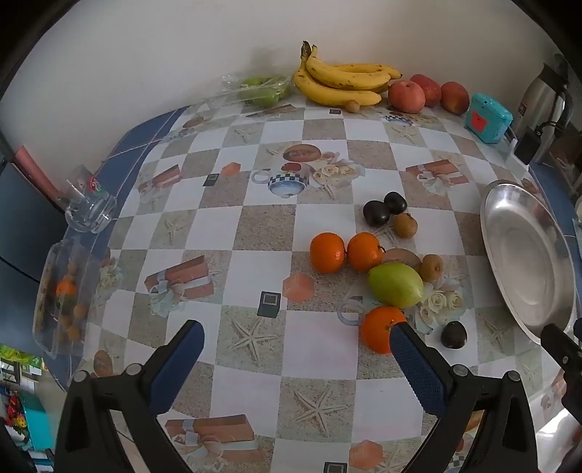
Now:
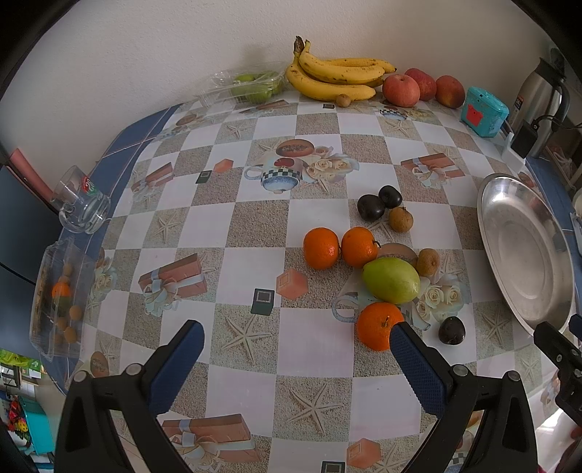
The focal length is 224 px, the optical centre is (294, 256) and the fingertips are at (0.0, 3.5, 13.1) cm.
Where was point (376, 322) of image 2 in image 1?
[380, 326]
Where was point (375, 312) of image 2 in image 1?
[379, 316]
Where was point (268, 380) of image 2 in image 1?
[273, 381]
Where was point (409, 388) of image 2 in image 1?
[410, 389]
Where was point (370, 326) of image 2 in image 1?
[374, 329]
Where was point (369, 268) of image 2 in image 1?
[375, 273]
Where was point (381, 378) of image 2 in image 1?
[385, 380]
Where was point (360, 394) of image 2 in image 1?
[363, 396]
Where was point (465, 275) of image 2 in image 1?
[468, 281]
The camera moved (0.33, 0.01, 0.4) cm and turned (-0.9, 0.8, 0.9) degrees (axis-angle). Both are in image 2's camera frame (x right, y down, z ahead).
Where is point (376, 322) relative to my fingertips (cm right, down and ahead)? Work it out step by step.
Same point in image 1: (380, 326)
Lens distortion: small
Corrected for the turn = (380, 326) rotated by (0.9, -0.8, -0.9) degrees = (377, 320)
Disparity in y = 320 - 322 = -2 px, too small to triangulate
Estimated depth ≈ 15.7 cm
Right of the camera ≈ 6.2 cm
Down from the camera ≈ 5.0 cm
From the fingertips = (right, down, depth) - fingertips = (6.2, 5.0, 15.7) - (0.0, 3.5, 13.1) = (6.2, 1.5, 2.6) cm
Is that point where the fingertips would close? no
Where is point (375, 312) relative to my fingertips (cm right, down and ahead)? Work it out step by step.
Same point in image 1: (379, 316)
Lens distortion: small
Corrected for the turn = (379, 316) rotated by (0.9, -0.8, -0.9) degrees = (376, 311)
Disparity in x = 376 - 375 = 1 px, too small to triangulate
Estimated depth ≈ 16.2 cm
Right of the camera ≈ 6.3 cm
Down from the camera ≈ 4.4 cm
From the fingertips = (right, down, depth) - fingertips = (6.3, 4.4, 16.2) - (0.0, 3.5, 13.1) = (6.3, 0.9, 3.1) cm
Is that point where the fingertips would close? no
